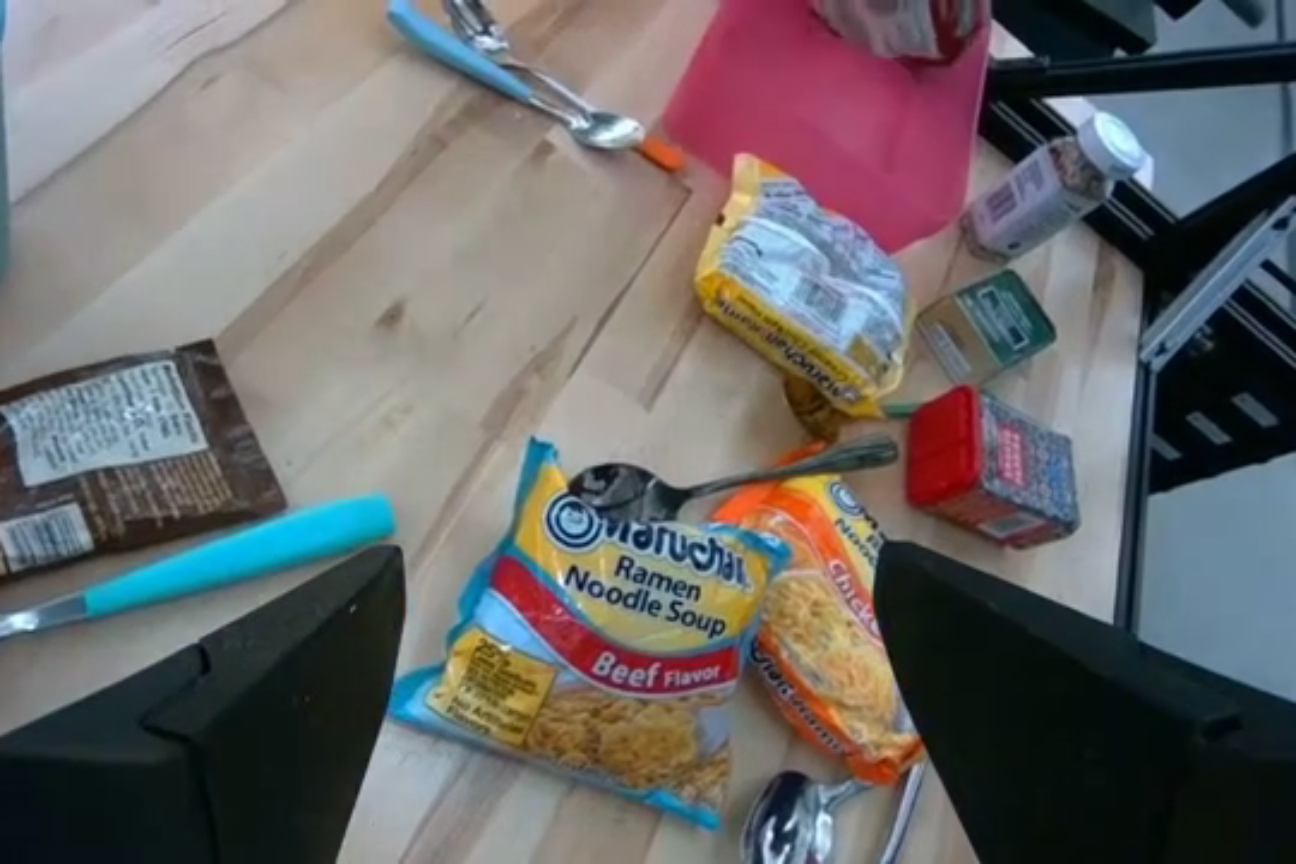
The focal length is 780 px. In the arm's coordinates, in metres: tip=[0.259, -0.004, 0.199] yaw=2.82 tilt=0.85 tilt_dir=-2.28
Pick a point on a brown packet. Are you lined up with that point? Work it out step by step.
Brown packet: at (27, 462)
Spot straight below the gripper: (375, 706)
Error right in the picture ≈ -0.127 m
Error up in the picture ≈ 0.071 m
Picture right, in the arm's axes = (cos(yaw), sin(yaw)) = (cos(2.82), sin(2.82)) = (-0.949, 0.316)
Picture up, in the arm's axes = (-sin(yaw), cos(yaw)) = (-0.316, -0.949)
Move = error right * picture right + error up * picture up = -0.127 * (-0.949, 0.316) + 0.071 * (-0.316, -0.949) = (0.098, -0.108) m
Target = tip + move = (0.259, -0.004) + (0.098, -0.108) = (0.357, -0.112) m
Distance to move = sqrt(0.098^2 + (-0.108)^2) = 0.146 m
Lined up (within 0.02 m)? 0.146 >= 0.02, so no
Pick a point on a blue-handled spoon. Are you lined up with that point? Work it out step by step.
Blue-handled spoon: at (159, 577)
Spot straight below the gripper: (375, 706)
Error right in the picture ≈ -0.080 m
Error up in the picture ≈ 0.038 m
Picture right, in the arm's axes = (cos(yaw), sin(yaw)) = (cos(2.82), sin(2.82)) = (-0.949, 0.316)
Picture up, in the arm's axes = (-sin(yaw), cos(yaw)) = (-0.316, -0.949)
Move = error right * picture right + error up * picture up = -0.080 * (-0.949, 0.316) + 0.038 * (-0.316, -0.949) = (0.064, -0.061) m
Target = tip + move = (0.259, -0.004) + (0.064, -0.061) = (0.323, -0.065) m
Distance to move = sqrt(0.064^2 + (-0.061)^2) = 0.088 m
Lined up (within 0.02 m)? 0.088 >= 0.02, so no
